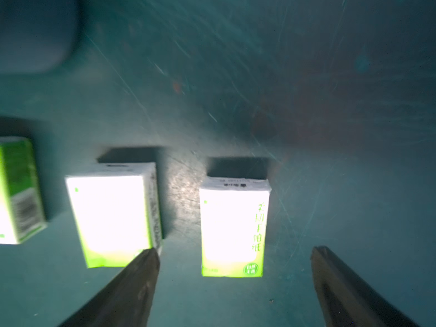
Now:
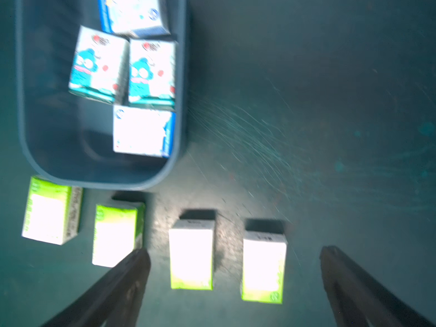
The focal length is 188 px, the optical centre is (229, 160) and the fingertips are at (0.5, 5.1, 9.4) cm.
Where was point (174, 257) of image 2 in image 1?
[84, 222]
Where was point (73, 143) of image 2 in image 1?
out of view
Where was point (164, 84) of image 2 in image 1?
out of view
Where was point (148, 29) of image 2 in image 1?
out of view
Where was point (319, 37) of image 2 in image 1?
out of view
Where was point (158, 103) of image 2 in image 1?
out of view
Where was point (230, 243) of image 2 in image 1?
[185, 197]
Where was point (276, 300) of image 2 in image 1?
[253, 274]
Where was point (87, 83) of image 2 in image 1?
out of view
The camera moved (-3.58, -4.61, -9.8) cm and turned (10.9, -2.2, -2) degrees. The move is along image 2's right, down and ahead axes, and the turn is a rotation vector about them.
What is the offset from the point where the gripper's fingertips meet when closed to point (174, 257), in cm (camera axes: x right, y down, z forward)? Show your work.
Same point in image 1: (84, 222)
Lens distortion: small
Without the rotation = (84, 222) rotated by (-10.9, 2.2, 2) degrees = (81, 257)
Parallax in x = 81 - 174 = -93 px
Pixels from centre = 81 - 229 = -148 px
Depth = (focal length * move right - pixels from centre * move ahead) / parallax = (188 * (-3.58) - (-148) * (-9.8)) / (-93) = (-673.04 - 1450.4) / (-93) = -2123.44 / (-93) = 22.8 cm
Right of the camera: about -6.7 cm
Down from the camera: about 11.0 cm
Offset = (right, down, depth) - fingertips = (-6.7, 11.0, 22.8) - (0.5, 5.1, 9.4) = (-7.2, 5.9, 13.4) cm
Would the fingertips close on that exact spot? no
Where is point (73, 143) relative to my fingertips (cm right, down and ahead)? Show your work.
Same point in image 1: out of view, so can't triangulate
Depth by eye: about 24.2 cm
Right of the camera: about -20.3 cm
Down from the camera: about -2.0 cm
Offset = (right, down, depth) - fingertips = (-20.3, -2.0, 24.2) - (0.5, 5.1, 9.4) = (-20.8, -7.1, 14.8) cm
Would the fingertips close on that exact spot? no
